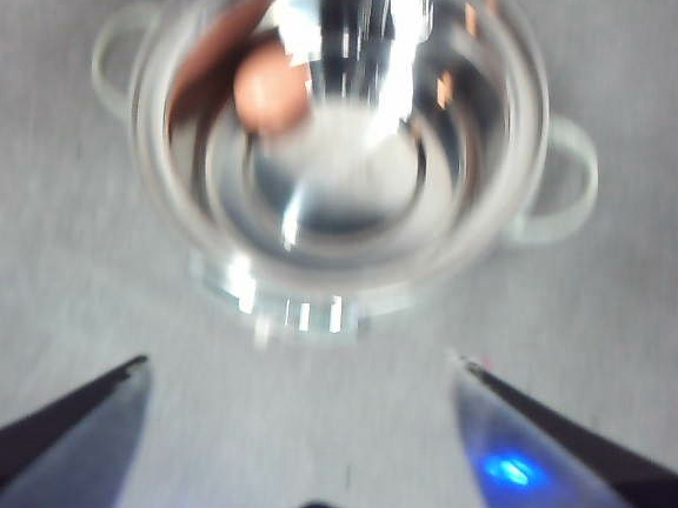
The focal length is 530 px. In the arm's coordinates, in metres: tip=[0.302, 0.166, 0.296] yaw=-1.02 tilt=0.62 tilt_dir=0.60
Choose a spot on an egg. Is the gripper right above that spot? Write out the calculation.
Egg: pixel (271, 89)
Spot straight below the gripper: (319, 389)
Offset right in the image ≈ -0.034 m
Offset up in the image ≈ 0.198 m
Image right, in the arm's axes = (cos(yaw), sin(yaw)) = (cos(-1.02), sin(-1.02)) = (0.523, -0.852)
Image up, in the arm's axes = (-sin(yaw), cos(yaw)) = (0.852, 0.523)
Move = offset right × image right + offset up × image up = -0.034 × (0.523, -0.852) + 0.198 × (0.852, 0.523) = (0.151, 0.133) m
Target = tip + move = (0.302, 0.166) + (0.151, 0.133) = (0.453, 0.299) m
Length of the move = √(0.151² + 0.133²) = 0.201 m
Lined up (within 0.02 m)? 0.201 ≥ 0.02, so no
